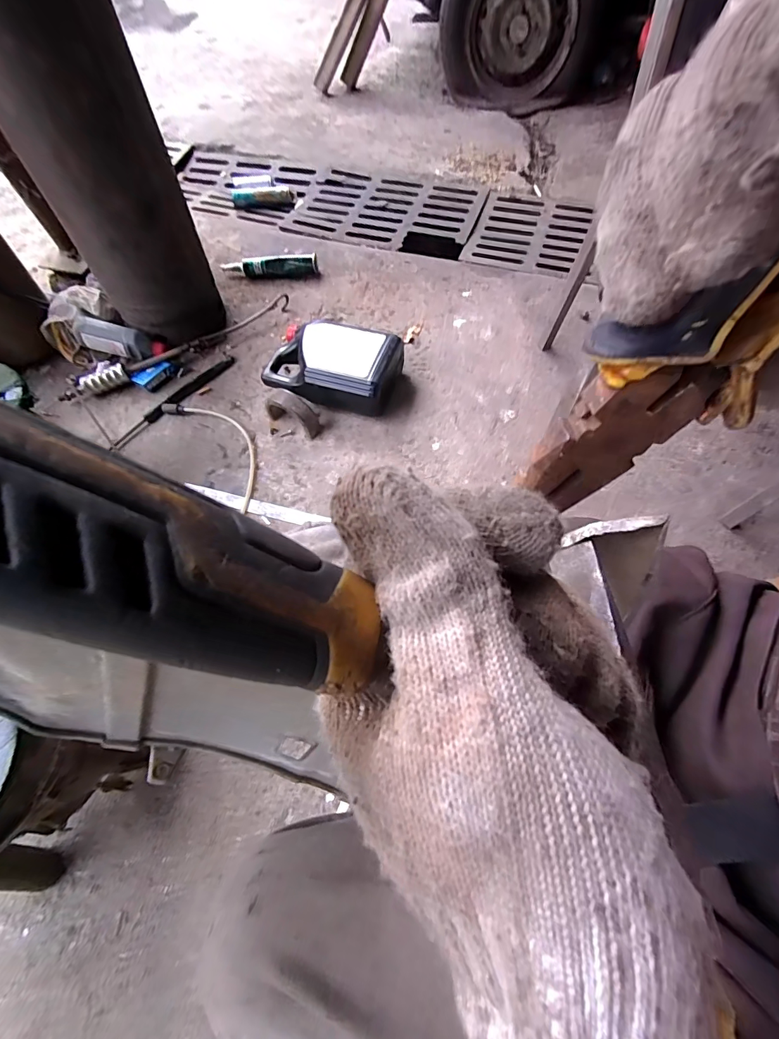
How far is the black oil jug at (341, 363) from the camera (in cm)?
97.1
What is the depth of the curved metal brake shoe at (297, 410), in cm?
92.6
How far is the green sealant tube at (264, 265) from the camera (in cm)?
122.0
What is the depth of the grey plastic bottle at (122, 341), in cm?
103.3
